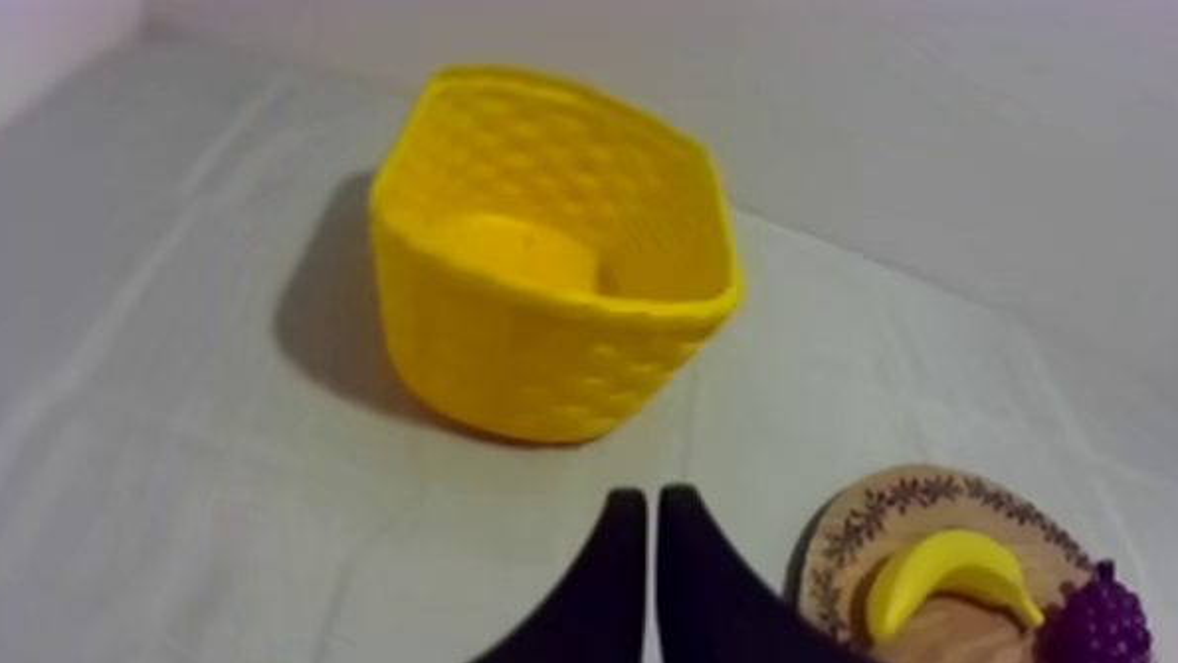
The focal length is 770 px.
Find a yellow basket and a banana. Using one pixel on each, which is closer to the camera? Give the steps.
Yellow basket: at (555, 262), depth ≈ 54.5 cm
Banana: at (957, 561), depth ≈ 42.3 cm
Depths: 42.3 < 54.5
Closer to the camera: banana
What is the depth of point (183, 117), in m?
0.541
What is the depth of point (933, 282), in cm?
79.2
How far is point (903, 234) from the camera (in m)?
0.756
